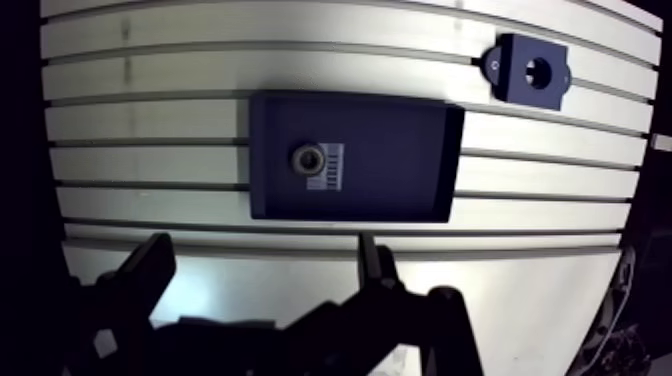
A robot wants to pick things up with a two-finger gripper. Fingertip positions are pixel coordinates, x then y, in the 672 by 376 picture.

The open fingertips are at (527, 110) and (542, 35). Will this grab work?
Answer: Yes

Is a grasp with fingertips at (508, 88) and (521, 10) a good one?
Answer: No

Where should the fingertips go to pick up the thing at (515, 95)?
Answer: [[517, 109], [525, 30]]

